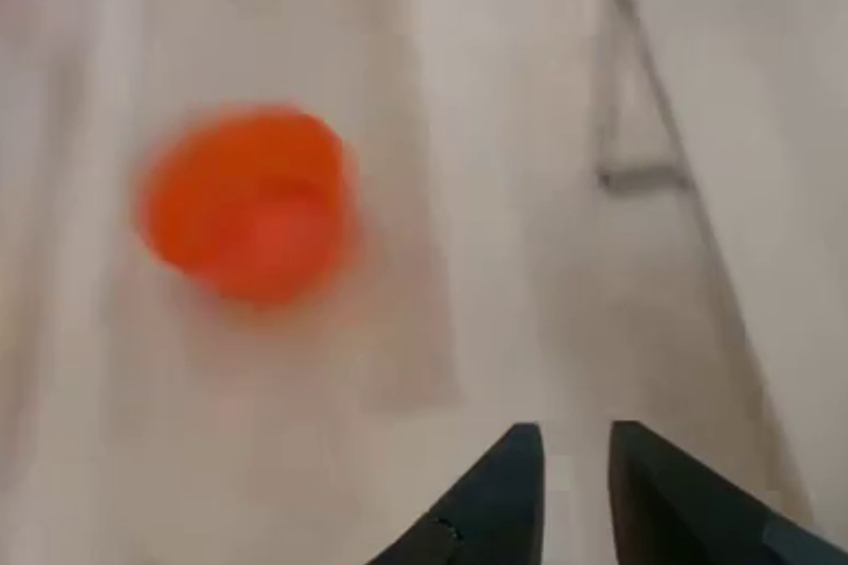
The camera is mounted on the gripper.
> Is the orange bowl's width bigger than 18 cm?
no
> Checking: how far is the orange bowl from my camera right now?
44.2 cm
